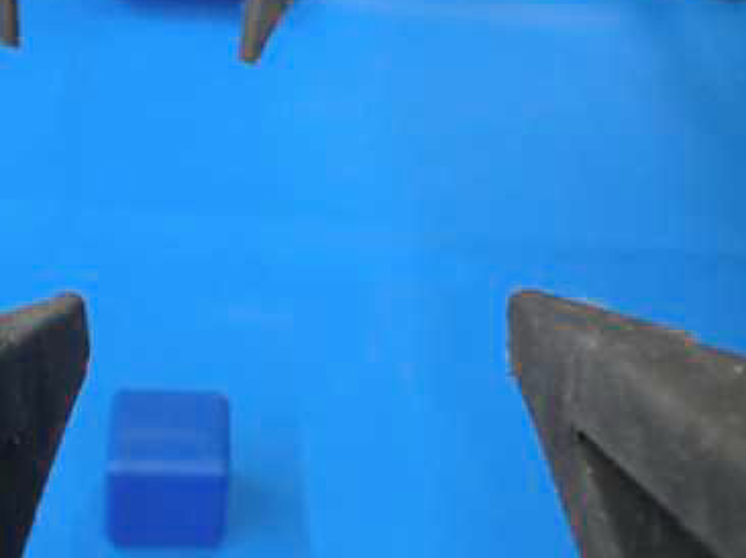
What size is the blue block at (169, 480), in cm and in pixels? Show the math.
Real size ≈ 5.0 cm
Edges: (169, 392), (169, 546)
Size in the image = 546 − 392 = 154 px
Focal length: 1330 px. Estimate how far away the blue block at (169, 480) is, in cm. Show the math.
Distance from the camera = focal length × real size / size in the image = 1330 × 5.0 / 154 = 43.2 cm
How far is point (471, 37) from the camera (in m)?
0.702
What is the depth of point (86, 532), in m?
0.439
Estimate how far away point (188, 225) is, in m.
0.562
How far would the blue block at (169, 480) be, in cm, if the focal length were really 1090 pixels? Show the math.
Distance from the camera = focal length × real size / size in the image = 1090 × 5.0 / 154 = 35.4 cm
